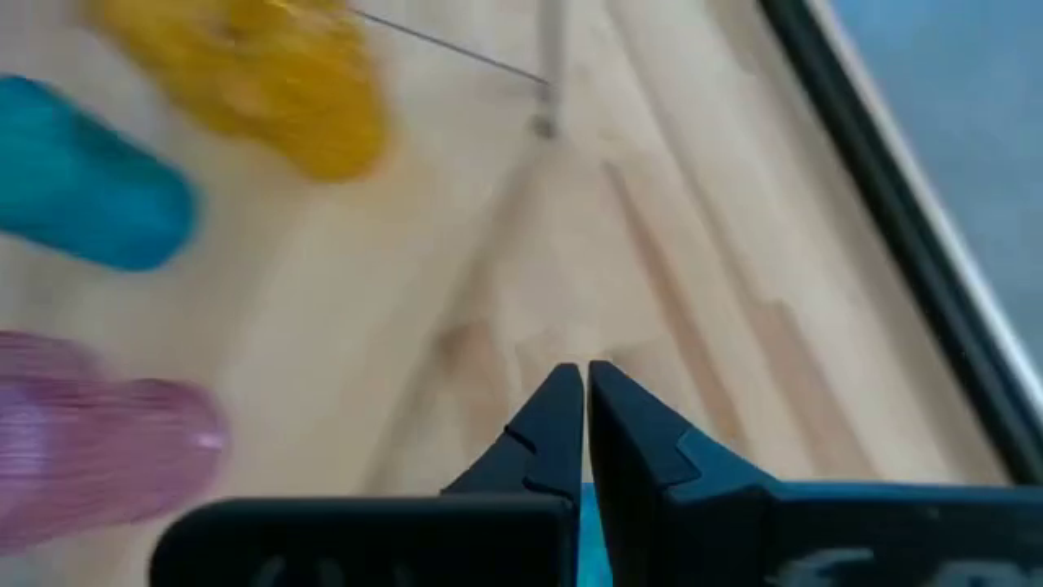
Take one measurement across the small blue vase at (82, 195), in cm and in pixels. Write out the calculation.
Real size ≈ 5.9 cm
Opposite edges: (63, 252), (106, 127)
Size in pixels = √((106 − 63)² + (252 − 127)²) = 132 px
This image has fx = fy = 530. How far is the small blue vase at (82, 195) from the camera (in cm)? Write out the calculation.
Distance = focal length × real size ÷ size in pixels = 530 × 5.9 ÷ 132 = 23.7 cm
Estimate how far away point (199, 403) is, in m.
0.265
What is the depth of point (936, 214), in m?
0.310
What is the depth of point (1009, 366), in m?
0.291
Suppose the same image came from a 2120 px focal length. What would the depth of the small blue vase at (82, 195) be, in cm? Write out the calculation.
Distance = focal length × real size ÷ size in pixels = 2120 × 5.9 ÷ 132 = 94.8 cm
